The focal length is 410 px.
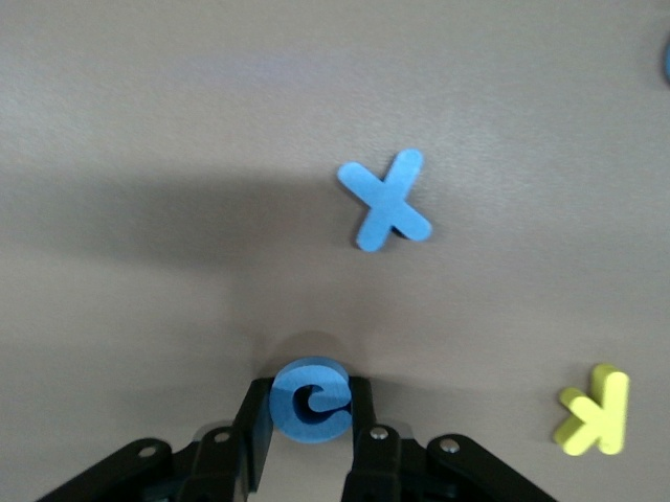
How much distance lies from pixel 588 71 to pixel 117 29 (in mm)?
157

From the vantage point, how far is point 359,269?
5.68 inches

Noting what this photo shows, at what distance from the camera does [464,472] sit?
3.84 inches

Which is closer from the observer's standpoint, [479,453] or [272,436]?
[479,453]

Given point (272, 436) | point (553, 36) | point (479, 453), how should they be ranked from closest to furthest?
point (479, 453) < point (553, 36) < point (272, 436)

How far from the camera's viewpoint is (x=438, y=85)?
13.5 cm

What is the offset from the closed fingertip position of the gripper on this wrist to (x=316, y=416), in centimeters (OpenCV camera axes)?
(0.3, 0.0, -1.7)

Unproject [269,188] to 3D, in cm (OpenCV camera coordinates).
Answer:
(-2.3, -2.2, 14.0)

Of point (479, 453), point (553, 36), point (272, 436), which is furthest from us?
point (272, 436)

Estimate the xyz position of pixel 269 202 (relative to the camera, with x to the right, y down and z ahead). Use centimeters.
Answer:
(-2.3, -1.7, 14.1)

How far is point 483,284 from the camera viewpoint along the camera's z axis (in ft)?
0.477

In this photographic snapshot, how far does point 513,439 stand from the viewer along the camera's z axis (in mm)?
154

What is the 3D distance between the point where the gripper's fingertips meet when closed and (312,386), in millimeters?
18

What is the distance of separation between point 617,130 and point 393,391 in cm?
12.1

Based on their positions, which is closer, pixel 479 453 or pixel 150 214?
pixel 479 453

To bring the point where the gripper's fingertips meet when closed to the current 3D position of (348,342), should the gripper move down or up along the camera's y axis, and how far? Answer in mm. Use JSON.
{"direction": "up", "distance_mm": 27}

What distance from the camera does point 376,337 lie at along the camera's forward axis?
0.485 ft

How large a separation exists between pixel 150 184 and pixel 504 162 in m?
0.122

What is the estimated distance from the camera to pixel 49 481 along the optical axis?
156mm

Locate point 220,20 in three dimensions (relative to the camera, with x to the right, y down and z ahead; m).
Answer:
(-0.038, -0.076, 0.132)

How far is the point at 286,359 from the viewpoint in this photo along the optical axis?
0.149 m

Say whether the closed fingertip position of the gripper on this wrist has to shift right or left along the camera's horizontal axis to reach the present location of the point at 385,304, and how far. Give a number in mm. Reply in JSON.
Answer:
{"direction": "right", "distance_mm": 28}

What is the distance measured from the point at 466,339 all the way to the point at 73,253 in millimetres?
145

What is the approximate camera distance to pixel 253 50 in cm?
13.3

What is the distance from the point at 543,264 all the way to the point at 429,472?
82 millimetres

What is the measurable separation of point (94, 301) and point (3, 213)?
0.043 meters
